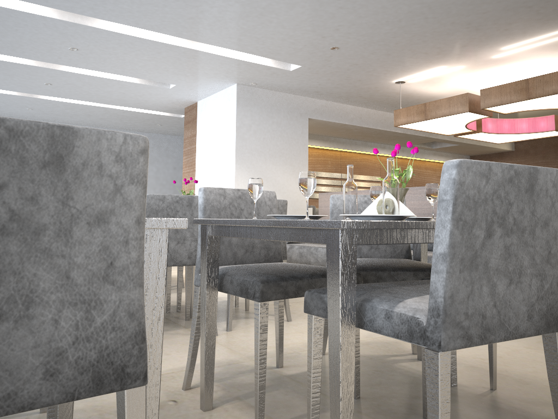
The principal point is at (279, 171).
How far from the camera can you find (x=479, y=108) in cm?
568

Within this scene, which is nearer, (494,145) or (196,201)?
(196,201)

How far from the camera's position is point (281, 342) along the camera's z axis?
206cm

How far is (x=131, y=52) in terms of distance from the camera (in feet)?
17.9

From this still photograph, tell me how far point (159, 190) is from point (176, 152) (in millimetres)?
952

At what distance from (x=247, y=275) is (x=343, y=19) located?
11.4 ft

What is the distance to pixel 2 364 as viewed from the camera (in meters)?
0.61

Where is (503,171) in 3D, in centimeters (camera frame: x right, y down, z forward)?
(48, 0, 102)

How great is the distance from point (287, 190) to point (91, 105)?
3.70 m

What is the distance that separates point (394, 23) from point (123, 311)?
4.40 meters

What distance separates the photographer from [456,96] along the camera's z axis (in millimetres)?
5696

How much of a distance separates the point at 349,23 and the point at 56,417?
4.20 meters

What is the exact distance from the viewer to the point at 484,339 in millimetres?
993

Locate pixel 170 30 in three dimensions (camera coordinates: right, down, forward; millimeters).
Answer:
(-1088, -1406, 4820)

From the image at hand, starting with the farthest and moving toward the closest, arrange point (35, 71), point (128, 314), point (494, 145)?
1. point (494, 145)
2. point (35, 71)
3. point (128, 314)

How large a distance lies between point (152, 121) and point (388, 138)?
4.55m

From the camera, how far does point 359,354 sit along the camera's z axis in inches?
68.6

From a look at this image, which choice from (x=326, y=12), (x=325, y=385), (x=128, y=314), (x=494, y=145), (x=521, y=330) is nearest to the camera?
(x=128, y=314)

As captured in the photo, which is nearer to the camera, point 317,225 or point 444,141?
point 317,225

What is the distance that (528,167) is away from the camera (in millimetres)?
1063

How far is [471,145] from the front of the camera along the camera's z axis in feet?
32.4

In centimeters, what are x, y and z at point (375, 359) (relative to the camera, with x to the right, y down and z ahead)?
(44, 86, 222)

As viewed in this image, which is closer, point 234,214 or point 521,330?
point 521,330
